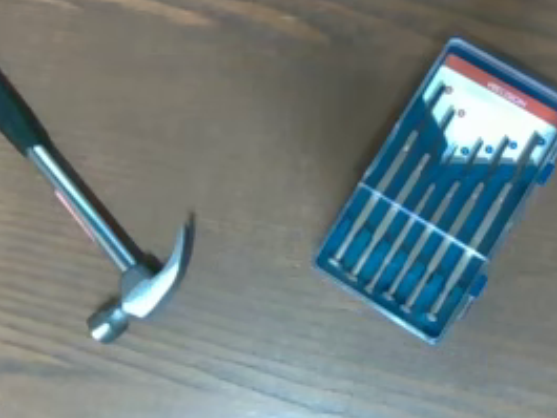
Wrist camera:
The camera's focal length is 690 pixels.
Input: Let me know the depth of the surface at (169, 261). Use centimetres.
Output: 33.3 centimetres
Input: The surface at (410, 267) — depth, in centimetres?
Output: 31.5 centimetres
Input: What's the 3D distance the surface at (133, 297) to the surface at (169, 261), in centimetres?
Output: 2.3 centimetres
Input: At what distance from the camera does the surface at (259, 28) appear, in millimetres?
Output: 352 millimetres
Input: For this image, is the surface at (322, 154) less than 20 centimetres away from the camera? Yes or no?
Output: no
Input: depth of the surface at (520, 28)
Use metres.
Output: 0.334 metres
